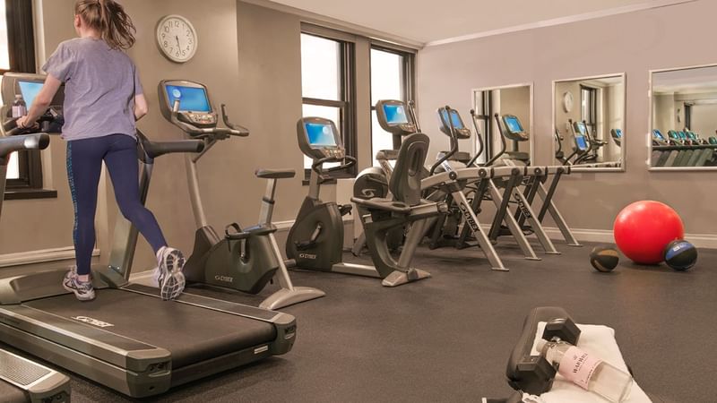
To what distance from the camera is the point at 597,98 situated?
6832mm

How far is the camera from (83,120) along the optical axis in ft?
9.47

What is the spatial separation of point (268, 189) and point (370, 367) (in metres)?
1.67

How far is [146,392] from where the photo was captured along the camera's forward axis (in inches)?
86.1

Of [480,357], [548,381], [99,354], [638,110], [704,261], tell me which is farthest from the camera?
[638,110]

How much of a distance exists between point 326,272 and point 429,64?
4170 mm

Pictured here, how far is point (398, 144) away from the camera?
5.72m

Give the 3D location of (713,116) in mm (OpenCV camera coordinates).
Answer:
(3789, -903, 6148)

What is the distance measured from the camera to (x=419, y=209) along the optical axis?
14.9ft

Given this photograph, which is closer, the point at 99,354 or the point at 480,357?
the point at 99,354

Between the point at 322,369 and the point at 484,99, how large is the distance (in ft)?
18.8

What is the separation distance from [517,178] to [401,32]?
2593 mm

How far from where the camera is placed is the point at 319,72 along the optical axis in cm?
691

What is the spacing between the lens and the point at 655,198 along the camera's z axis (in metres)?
6.47

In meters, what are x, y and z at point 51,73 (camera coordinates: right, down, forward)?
(-1.51, -0.63, 2.83)

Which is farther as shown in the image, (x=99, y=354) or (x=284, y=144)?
(x=284, y=144)

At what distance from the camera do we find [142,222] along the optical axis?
114 inches

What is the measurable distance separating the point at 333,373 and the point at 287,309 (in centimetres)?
125

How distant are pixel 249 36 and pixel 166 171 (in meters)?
1.93

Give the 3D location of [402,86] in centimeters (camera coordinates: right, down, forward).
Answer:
(63, -164, 821)

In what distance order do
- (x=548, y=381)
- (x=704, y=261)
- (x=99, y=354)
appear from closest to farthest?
(x=548, y=381) < (x=99, y=354) < (x=704, y=261)

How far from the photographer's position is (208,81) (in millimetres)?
4930

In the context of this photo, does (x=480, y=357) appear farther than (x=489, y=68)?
No
